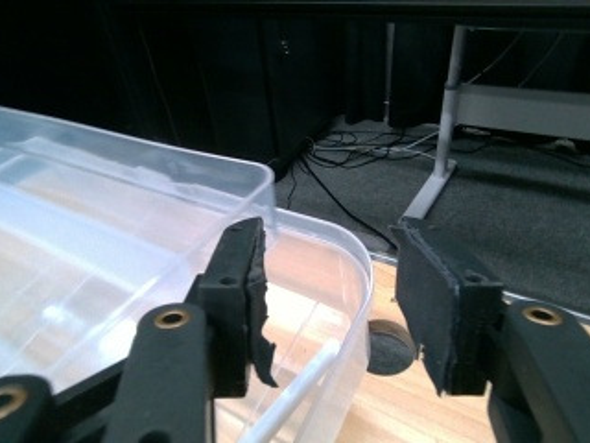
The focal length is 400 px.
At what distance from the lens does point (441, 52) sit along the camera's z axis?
171.3cm

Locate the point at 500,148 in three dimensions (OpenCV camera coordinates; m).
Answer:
(0.921, -0.326, 1.780)

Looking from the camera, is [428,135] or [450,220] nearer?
[450,220]

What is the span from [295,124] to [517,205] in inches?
35.97

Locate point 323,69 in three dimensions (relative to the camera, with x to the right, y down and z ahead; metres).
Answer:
(0.128, -0.680, 1.787)

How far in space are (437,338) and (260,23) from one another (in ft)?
4.521

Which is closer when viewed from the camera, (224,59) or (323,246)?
(323,246)

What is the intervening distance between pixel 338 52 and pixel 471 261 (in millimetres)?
1966

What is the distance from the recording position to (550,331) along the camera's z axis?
64 mm

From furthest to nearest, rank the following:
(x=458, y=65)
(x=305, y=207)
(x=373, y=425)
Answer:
(x=305, y=207) → (x=458, y=65) → (x=373, y=425)

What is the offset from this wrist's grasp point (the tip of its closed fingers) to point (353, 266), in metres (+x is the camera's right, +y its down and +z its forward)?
(0.021, 0.017, 0.096)

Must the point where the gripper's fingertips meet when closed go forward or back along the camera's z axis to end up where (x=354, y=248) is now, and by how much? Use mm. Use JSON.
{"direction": "forward", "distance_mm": 81}

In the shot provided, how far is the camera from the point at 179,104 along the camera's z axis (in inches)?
57.69

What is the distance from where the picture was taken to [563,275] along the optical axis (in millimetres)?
1185

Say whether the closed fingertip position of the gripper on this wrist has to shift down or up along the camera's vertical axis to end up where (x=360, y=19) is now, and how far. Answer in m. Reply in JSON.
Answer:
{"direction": "up", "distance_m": 0.468}

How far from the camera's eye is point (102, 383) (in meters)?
0.064

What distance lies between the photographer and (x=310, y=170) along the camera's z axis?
70.89 inches

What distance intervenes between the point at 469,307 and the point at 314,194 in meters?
1.578

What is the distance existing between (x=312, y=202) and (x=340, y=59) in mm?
774

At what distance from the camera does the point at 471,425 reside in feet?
0.816

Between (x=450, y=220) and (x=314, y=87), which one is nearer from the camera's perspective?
(x=450, y=220)

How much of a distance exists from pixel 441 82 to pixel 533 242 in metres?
0.861

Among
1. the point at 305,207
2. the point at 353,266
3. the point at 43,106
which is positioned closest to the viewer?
the point at 353,266

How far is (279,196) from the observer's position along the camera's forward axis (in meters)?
1.661

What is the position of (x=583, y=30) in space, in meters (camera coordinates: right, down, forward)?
(0.539, -0.357, 0.739)

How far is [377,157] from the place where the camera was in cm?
182.1

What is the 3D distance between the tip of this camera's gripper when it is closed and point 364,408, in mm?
195
